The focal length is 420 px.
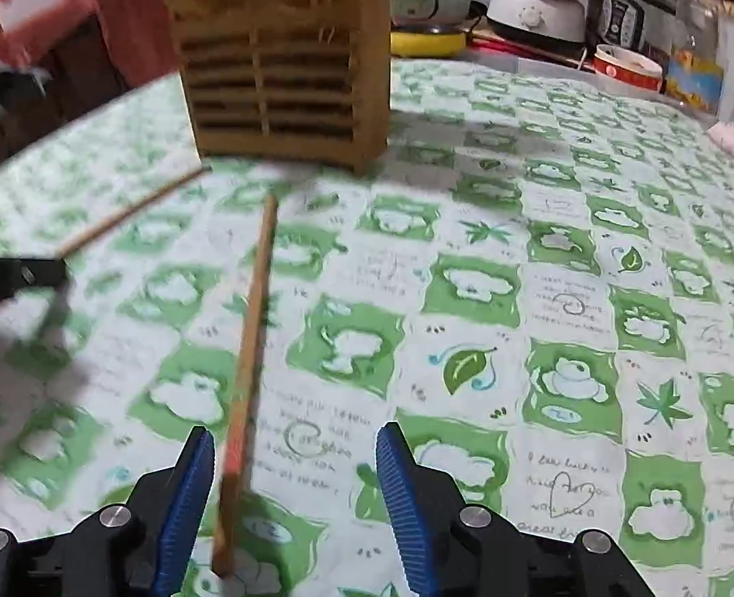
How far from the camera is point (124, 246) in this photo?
0.224m

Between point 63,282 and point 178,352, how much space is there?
4.03 inches

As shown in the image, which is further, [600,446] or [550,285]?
[550,285]

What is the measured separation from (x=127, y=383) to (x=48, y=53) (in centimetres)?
220.0

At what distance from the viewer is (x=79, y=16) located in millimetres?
1105

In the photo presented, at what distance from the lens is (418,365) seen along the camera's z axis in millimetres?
163

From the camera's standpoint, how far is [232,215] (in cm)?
24.3

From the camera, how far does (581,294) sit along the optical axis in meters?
0.192

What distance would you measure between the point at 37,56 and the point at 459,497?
2205 millimetres

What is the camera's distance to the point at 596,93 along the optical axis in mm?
491

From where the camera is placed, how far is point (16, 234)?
0.244m

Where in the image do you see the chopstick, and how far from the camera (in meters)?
[246,370], 0.158 meters

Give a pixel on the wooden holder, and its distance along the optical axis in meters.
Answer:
[289, 89], 0.255 meters

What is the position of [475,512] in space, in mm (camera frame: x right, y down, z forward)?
(24, 42, 76)

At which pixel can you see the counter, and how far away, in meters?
(571, 315), 0.182 meters

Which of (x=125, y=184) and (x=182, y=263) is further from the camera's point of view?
(x=125, y=184)

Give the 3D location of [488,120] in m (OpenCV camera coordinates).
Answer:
(0.121, -0.169, 0.368)

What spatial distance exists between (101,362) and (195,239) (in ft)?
0.308

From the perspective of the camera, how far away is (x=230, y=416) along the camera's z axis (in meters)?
0.143

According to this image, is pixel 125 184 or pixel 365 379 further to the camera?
pixel 125 184
